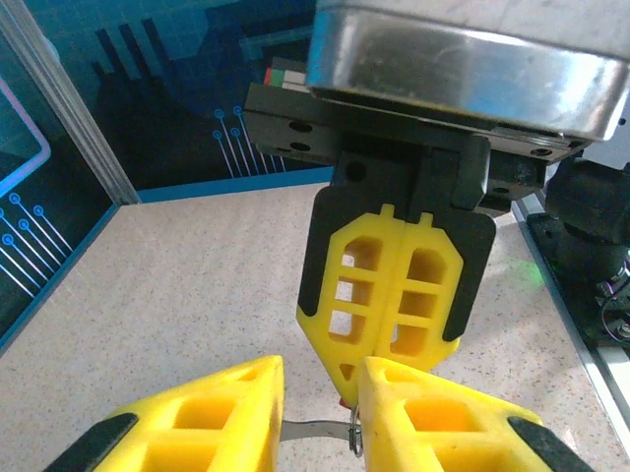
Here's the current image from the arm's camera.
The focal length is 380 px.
From the camera's viewpoint, the closer of the spot at pixel (317, 53) and the spot at pixel (321, 366) is the spot at pixel (317, 53).
Along the camera's viewing axis, the spot at pixel (96, 138) is 29 inches out.
The spot at pixel (321, 366) and the spot at pixel (317, 53) are 15 inches apart.
As the crow flies, the spot at pixel (75, 147) to the spot at pixel (174, 143) is 7 inches.
